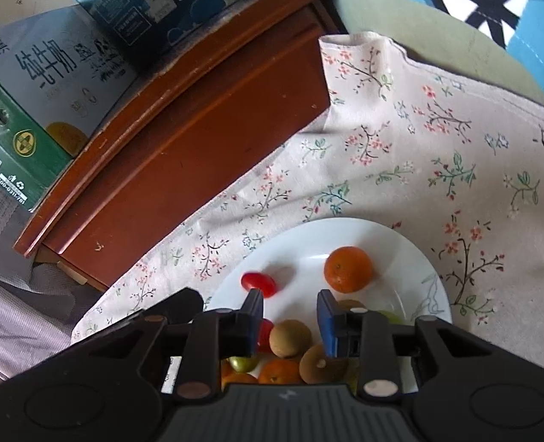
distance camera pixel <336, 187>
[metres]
I'd say 0.278 metres.
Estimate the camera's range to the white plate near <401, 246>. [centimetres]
The depth is 20.2 centimetres.
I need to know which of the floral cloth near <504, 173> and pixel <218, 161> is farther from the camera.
Probably pixel <218, 161>.
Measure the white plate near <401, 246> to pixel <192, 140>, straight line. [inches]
My estimate is 9.2 inches.
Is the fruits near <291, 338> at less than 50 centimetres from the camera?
Yep.
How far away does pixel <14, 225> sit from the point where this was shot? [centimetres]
51.8 centimetres from the camera.
